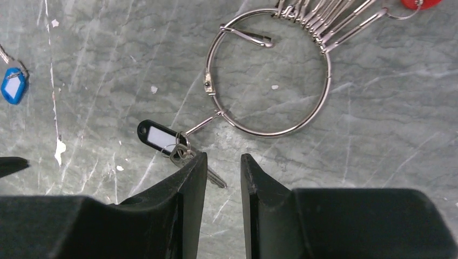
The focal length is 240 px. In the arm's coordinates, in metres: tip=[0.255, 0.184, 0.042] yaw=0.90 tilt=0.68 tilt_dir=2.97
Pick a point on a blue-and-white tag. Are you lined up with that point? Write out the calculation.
Blue-and-white tag: at (12, 86)
Spot straight below the gripper: (241, 141)
Error right in the image: about -0.247 m
Error up in the image: about 0.033 m
Image right, in the arm's axes = (cos(yaw), sin(yaw)) = (cos(0.90), sin(0.90)) = (0.622, 0.783)
Image up, in the arm's axes = (-sin(yaw), cos(yaw)) = (-0.783, 0.622)
Move = error right * image right + error up * image up = -0.247 * (0.622, 0.783) + 0.033 * (-0.783, 0.622) = (-0.179, -0.173) m
Goal = tip + move = (0.255, 0.184) + (-0.179, -0.173) = (0.076, 0.011) m
Length of the move = sqrt((-0.179)^2 + (-0.173)^2) = 0.249 m
Lined up (within 0.02 m)? 0.249 >= 0.02, so no
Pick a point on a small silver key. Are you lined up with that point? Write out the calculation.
Small silver key: at (181, 154)
Spot straight below the gripper: (241, 141)
Error right in the image: about -0.054 m
Error up in the image: about -0.017 m
Image right, in the arm's axes = (cos(yaw), sin(yaw)) = (cos(0.90), sin(0.90)) = (0.622, 0.783)
Image up, in the arm's axes = (-sin(yaw), cos(yaw)) = (-0.783, 0.622)
Move = error right * image right + error up * image up = -0.054 * (0.622, 0.783) + (-0.017) * (-0.783, 0.622) = (-0.020, -0.053) m
Goal = tip + move = (0.255, 0.184) + (-0.020, -0.053) = (0.235, 0.131) m
Length of the move = sqrt((-0.020)^2 + (-0.053)^2) = 0.057 m
Lined up (within 0.02 m)? 0.057 >= 0.02, so no
